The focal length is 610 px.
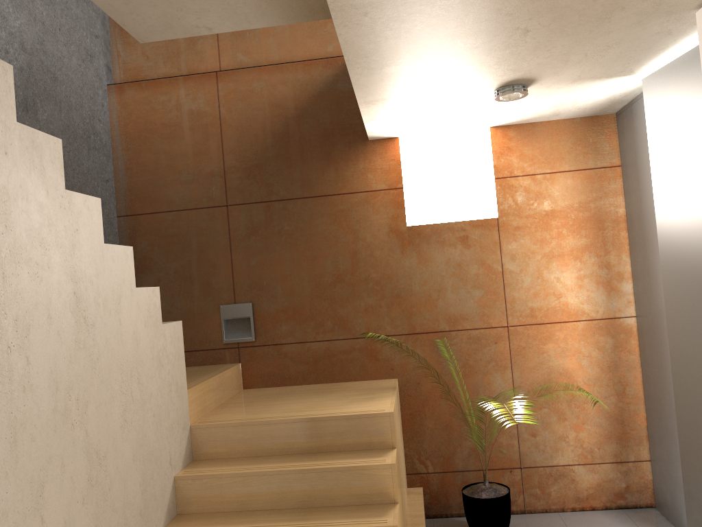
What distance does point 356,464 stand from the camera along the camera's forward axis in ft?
9.25

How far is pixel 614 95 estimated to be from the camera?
350 cm

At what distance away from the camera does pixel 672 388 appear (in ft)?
11.2

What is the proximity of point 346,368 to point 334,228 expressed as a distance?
3.10ft

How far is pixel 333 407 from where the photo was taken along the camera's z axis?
3274 mm

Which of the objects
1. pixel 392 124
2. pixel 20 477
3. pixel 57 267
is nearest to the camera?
pixel 20 477

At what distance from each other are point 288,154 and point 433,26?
77.7 inches

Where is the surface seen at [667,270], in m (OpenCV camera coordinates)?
(1.59, 0.03, 3.05)

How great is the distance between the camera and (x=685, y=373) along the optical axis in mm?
2967

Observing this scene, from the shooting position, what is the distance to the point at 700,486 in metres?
2.93

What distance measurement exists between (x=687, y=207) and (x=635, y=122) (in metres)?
0.96

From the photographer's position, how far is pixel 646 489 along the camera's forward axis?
12.7 feet

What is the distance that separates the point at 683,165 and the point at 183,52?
3.29 metres

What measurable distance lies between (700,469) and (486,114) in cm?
221

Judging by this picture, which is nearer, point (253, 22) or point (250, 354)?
point (253, 22)

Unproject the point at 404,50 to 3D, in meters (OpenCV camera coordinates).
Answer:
(0.22, -0.88, 2.52)

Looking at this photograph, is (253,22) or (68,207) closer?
(68,207)

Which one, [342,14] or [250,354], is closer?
[342,14]

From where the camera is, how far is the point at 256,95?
417 cm

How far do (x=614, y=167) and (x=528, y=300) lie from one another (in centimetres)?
102

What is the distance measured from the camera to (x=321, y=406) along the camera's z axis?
10.9ft

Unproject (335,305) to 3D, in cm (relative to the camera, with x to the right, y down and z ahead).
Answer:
(-10, 28, 408)

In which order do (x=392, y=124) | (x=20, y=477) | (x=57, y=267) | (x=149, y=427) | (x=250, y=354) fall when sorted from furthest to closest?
(x=250, y=354) → (x=392, y=124) → (x=149, y=427) → (x=57, y=267) → (x=20, y=477)
